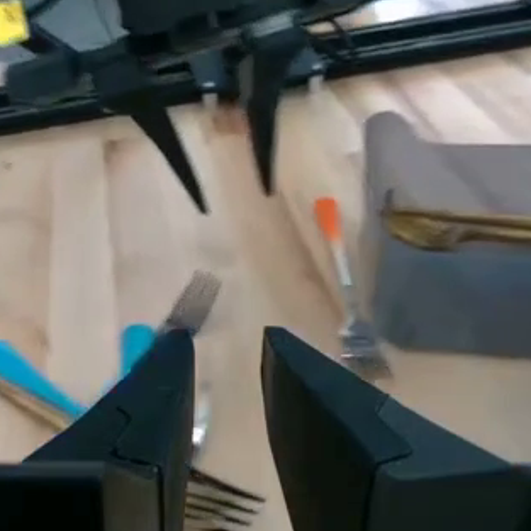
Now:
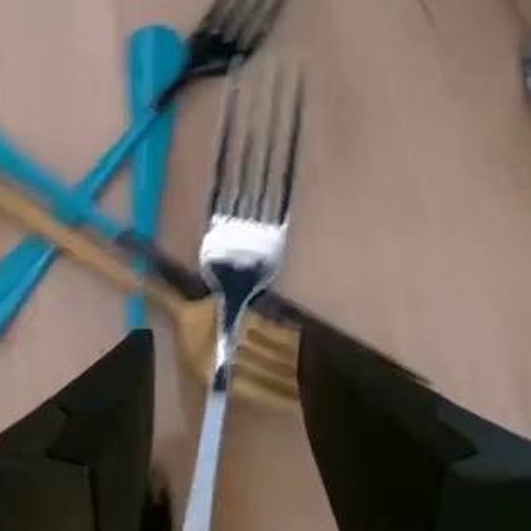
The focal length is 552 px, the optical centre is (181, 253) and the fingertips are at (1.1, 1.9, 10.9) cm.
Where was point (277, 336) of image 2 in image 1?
[198, 491]
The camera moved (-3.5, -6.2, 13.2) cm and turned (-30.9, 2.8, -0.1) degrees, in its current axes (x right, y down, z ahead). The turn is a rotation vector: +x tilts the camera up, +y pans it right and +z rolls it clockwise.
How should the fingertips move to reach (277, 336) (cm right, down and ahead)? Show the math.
In image 1: (198, 491)
Lens distortion: small
With the camera's turn undone = (198, 491) rotated by (30.9, -2.8, 0.1) degrees = (170, 180)
Parallax in y = 180 - 336 = -156 px
Pixels from centre = 180 - 253 = -73 px
Depth = (focal length * move down - pixels from centre * move ahead) / parallax = (552 * (-6.2) - (-73) * 13.2) / (-156) = (-3422.4 - (-963.6)) / (-156) = -2458.8 / (-156) = 15.8 cm
Right of the camera = (x - centre x) * depth / focal length = (277 - 181) * 15.8 / 552 = 2.7 cm
Down from the camera = (y - centre y) * depth / focal length = (336 - 253) * 15.8 / 552 = 2.4 cm
From the fingertips = (right, down, depth) - fingertips = (2.7, 2.4, 15.8) - (1.1, 1.9, 10.9) = (1.6, 0.5, 4.9) cm
Would closing now pinch that exact spot? no
